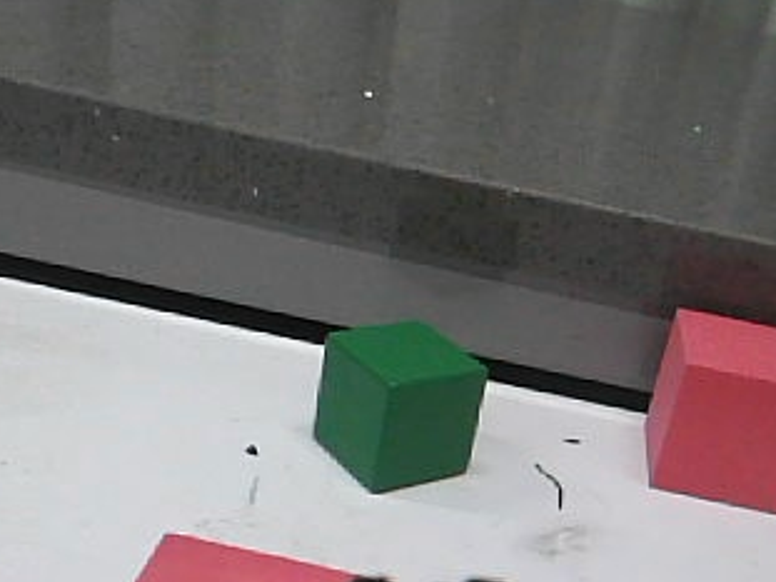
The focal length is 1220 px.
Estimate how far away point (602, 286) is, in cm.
56.1
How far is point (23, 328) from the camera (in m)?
0.549
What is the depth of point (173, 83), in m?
0.598
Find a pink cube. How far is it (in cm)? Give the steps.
Pixel: (742, 395)
Edges: (718, 500), (757, 324)
Size in pixels = sqrt((757 - 718)**2 + (500 - 324)**2) = 180 px
Actual size ~ 8.0 cm
Distance = focal length * actual size / size in pixels = 1220 * 8.0 / 180 = 54.2 cm
